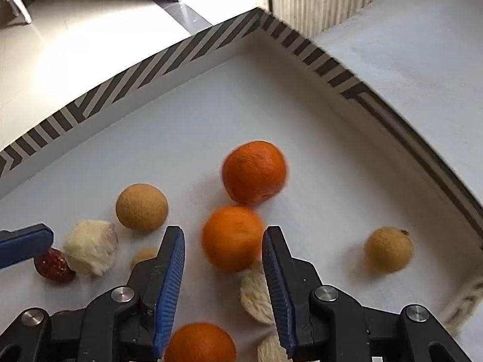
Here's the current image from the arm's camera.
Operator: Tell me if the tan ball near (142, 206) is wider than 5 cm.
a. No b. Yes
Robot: a.
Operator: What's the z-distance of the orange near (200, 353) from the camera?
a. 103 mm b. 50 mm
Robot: a.
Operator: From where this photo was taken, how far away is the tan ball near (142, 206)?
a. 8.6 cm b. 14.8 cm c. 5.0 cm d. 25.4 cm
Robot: b.
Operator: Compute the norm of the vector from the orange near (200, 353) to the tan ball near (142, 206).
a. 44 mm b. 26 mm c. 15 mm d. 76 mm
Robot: d.
